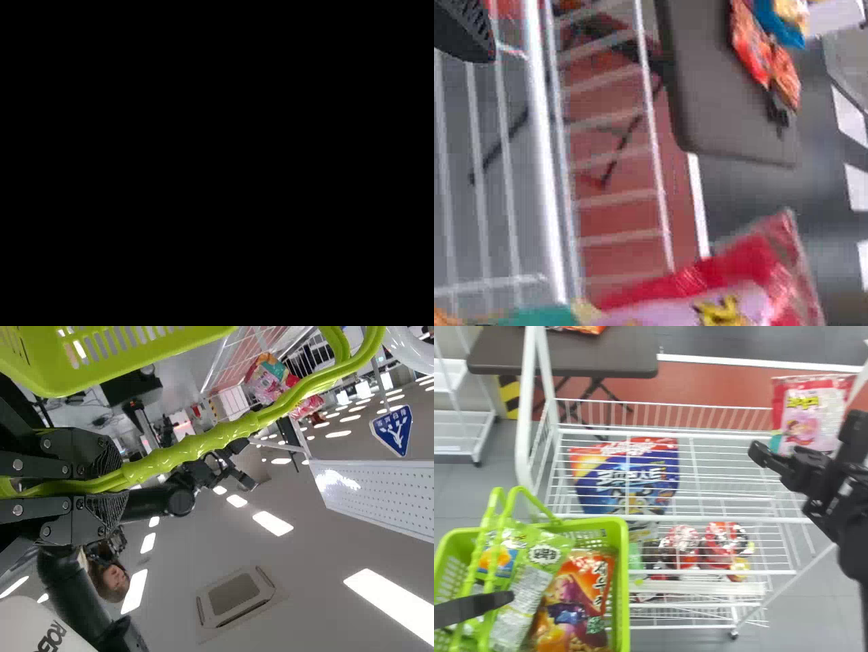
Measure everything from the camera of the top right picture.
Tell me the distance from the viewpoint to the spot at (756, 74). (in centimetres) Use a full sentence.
Relative to the camera, the spot at (756, 74) sits at a depth of 127.1 cm.

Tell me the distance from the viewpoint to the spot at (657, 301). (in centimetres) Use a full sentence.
Relative to the camera, the spot at (657, 301) sits at a depth of 26.5 cm.

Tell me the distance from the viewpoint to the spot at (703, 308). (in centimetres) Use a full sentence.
Relative to the camera, the spot at (703, 308) sits at a depth of 25.5 cm.

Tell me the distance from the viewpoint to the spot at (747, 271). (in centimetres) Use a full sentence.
Relative to the camera, the spot at (747, 271) sits at a depth of 27.1 cm.

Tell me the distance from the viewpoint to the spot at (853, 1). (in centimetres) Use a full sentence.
Relative to the camera, the spot at (853, 1) sits at a depth of 222.7 cm.

